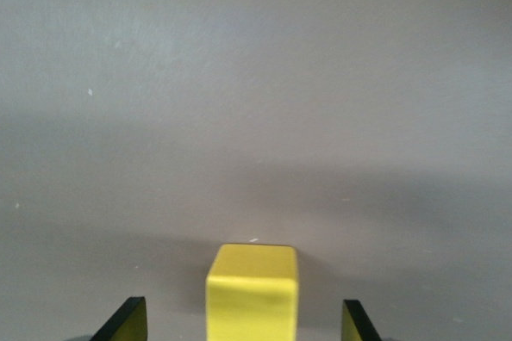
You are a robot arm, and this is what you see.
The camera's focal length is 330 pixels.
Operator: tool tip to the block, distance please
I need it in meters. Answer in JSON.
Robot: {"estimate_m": 0.016}
